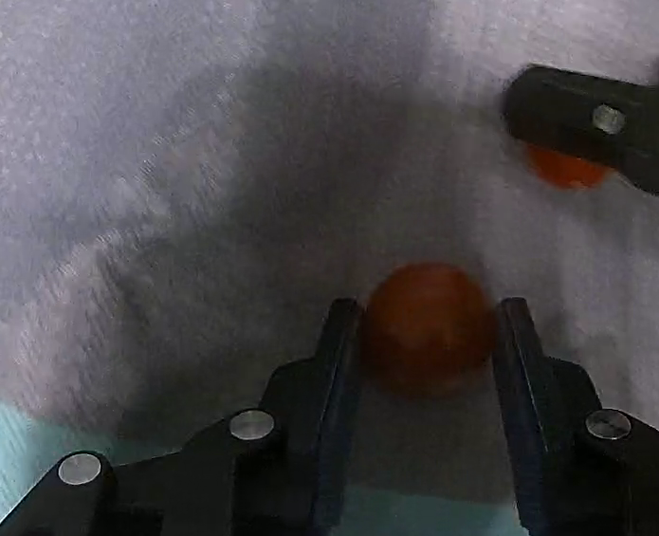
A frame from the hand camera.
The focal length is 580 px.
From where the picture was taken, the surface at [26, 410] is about 3 in away.
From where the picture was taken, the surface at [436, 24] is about 6 in away.
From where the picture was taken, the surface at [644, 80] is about 6 in away.
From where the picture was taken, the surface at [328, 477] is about 3 in away.
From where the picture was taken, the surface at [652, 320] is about 6 in away.
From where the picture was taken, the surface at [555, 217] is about 6 in away.
